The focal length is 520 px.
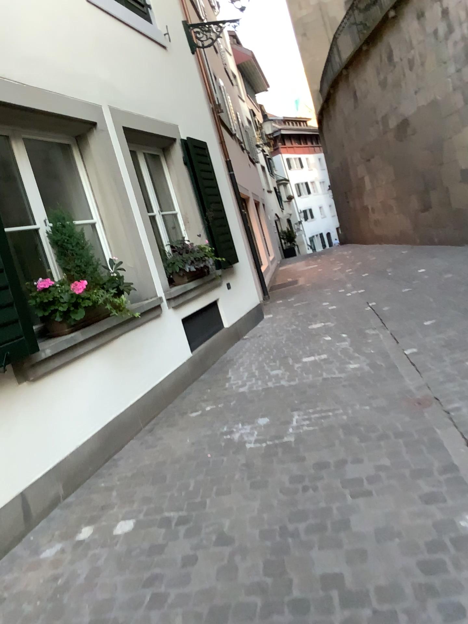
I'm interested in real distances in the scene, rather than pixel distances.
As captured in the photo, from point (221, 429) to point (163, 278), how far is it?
1724mm

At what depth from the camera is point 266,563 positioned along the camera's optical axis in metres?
2.05

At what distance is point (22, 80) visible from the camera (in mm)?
3383

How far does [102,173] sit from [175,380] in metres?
1.87

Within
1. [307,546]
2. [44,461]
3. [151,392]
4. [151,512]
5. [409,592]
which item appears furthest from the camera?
[151,392]

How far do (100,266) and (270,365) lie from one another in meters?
1.89

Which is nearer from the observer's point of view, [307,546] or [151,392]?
[307,546]

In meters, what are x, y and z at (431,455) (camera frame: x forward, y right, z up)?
(2.60, 1.00, -0.76)

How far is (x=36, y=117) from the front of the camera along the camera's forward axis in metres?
3.64

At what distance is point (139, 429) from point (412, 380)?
2.02m

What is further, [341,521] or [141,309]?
[141,309]

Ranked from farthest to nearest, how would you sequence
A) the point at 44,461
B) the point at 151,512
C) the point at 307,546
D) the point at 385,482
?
1. the point at 44,461
2. the point at 151,512
3. the point at 385,482
4. the point at 307,546

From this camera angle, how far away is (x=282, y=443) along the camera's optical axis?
311 centimetres

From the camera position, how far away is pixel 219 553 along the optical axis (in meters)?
2.18

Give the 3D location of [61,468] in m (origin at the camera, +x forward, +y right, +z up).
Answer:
(2.95, -0.98, -0.93)

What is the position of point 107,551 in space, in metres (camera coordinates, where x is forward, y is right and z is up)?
(2.38, -0.58, -1.13)

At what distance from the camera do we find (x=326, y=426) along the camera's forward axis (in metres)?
3.22

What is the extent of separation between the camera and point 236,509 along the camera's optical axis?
2.49m

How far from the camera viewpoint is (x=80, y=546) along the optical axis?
2467 mm

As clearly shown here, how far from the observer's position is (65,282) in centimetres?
355

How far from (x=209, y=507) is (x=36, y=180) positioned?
2.83 m

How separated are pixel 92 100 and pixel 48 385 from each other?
7.86ft
